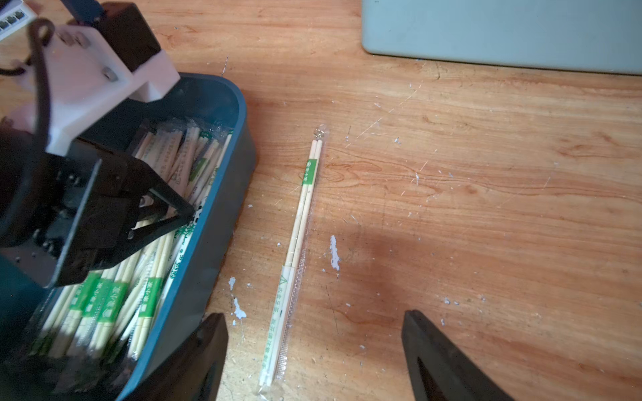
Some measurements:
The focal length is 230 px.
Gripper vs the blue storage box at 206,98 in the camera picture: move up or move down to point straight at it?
Go up to aim at the blue storage box at 206,98.
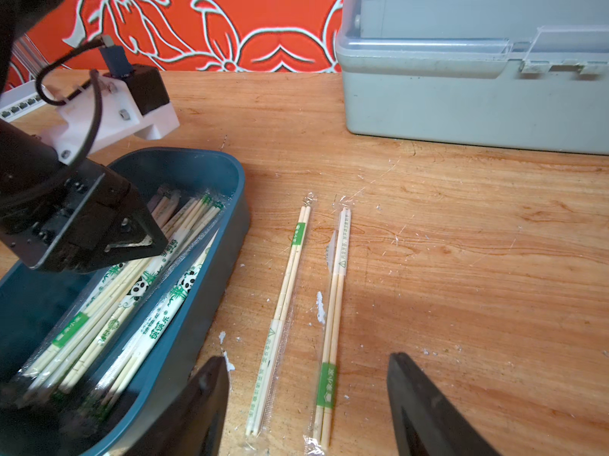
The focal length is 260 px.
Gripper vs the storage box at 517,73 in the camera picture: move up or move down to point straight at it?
Go up to aim at the storage box at 517,73.
